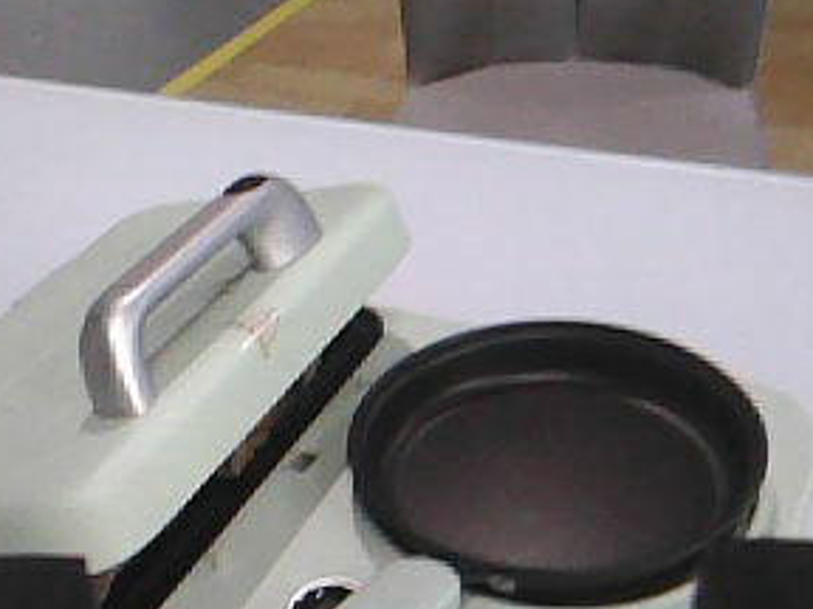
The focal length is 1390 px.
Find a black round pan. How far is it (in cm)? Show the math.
Location: (568, 460)
Edge pixels: (351, 463), (763, 463)
Apparent size = 763 - 351 = 412 px
Physical size: about 15.8 cm
Distance from the camera = focal length * physical size / apparent size = 1390 * 15.8 / 412 = 53.3 cm
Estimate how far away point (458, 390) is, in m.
0.607
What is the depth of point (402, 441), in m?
0.583
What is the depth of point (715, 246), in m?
0.810
